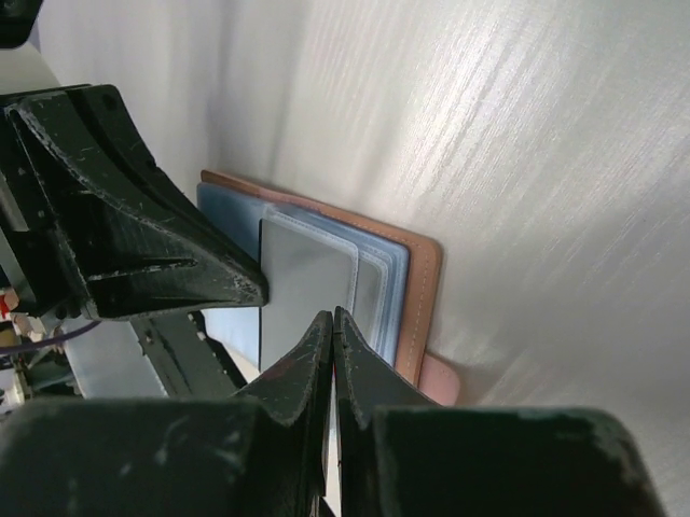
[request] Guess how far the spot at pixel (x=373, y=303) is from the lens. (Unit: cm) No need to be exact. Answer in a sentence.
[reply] The spot at pixel (x=373, y=303) appears at a camera distance of 16 cm.
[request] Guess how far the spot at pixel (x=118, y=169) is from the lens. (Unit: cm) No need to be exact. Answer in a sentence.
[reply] The spot at pixel (x=118, y=169) appears at a camera distance of 18 cm.
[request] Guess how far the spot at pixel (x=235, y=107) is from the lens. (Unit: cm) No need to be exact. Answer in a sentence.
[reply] The spot at pixel (x=235, y=107) appears at a camera distance of 21 cm.
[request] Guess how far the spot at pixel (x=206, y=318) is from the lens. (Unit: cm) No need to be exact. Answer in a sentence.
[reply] The spot at pixel (x=206, y=318) appears at a camera distance of 29 cm.
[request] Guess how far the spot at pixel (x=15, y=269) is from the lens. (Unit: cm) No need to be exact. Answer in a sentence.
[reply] The spot at pixel (x=15, y=269) appears at a camera distance of 18 cm.
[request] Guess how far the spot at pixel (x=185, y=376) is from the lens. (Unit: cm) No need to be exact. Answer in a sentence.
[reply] The spot at pixel (x=185, y=376) appears at a camera distance of 34 cm.
